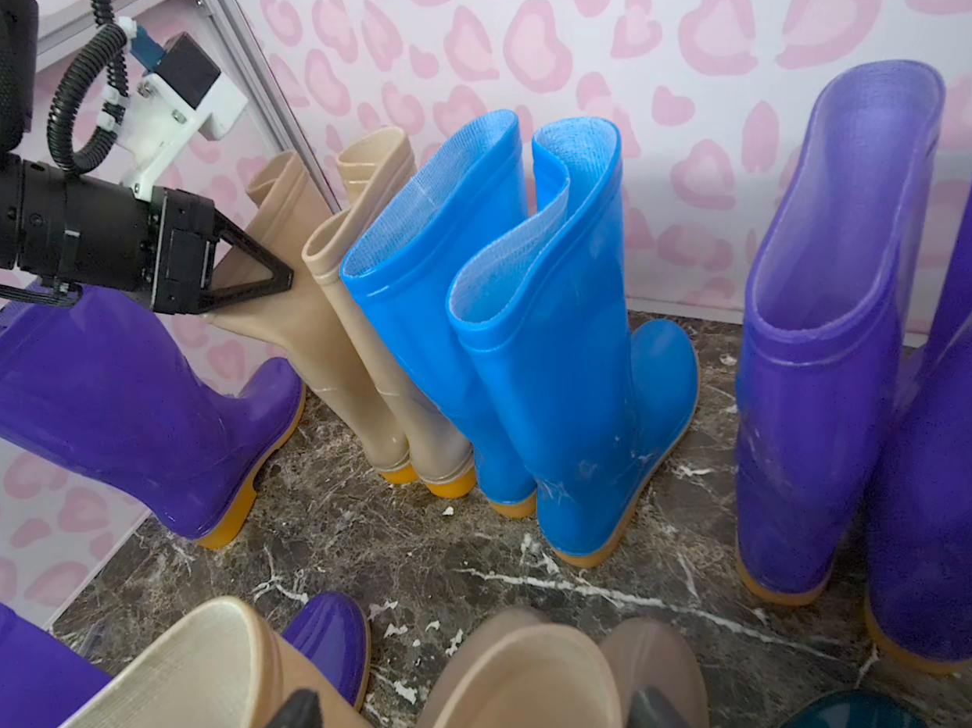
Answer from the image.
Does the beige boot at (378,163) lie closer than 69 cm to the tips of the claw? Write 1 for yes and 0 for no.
1

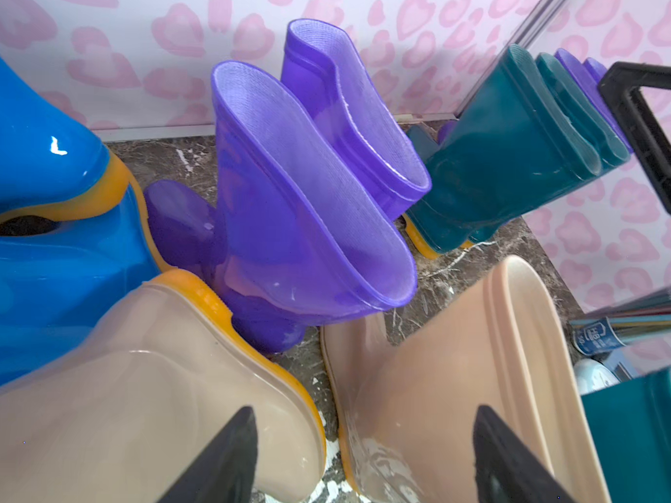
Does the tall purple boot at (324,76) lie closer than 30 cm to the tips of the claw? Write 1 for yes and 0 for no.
1

